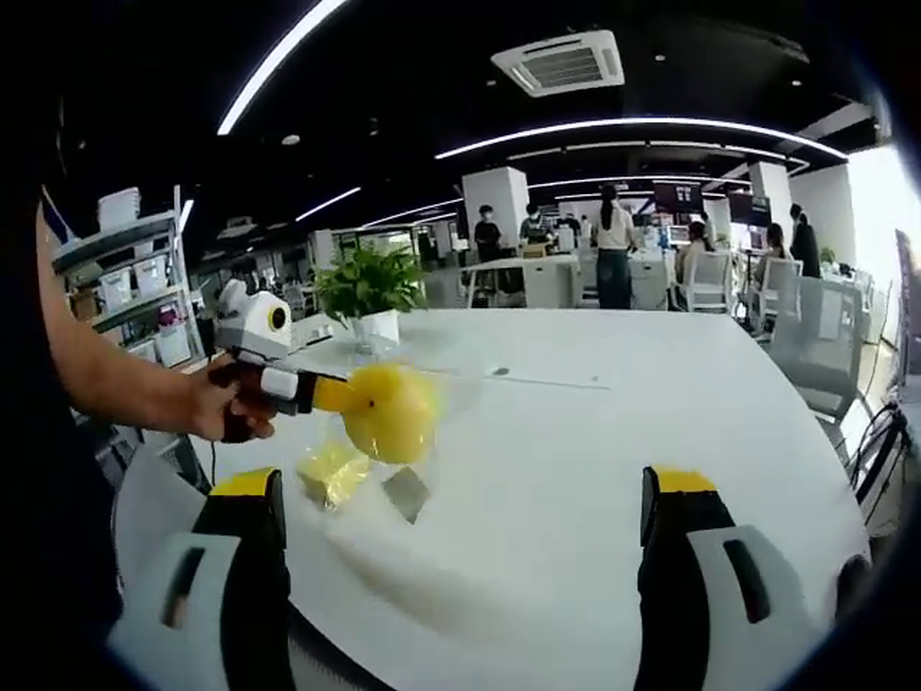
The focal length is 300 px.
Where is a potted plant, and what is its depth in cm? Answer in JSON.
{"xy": [369, 287], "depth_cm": 83.1}
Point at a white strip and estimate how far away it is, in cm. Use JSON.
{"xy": [612, 121], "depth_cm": 253.6}
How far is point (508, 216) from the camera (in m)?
4.859
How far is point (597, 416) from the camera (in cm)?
46.3
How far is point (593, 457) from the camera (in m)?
0.373
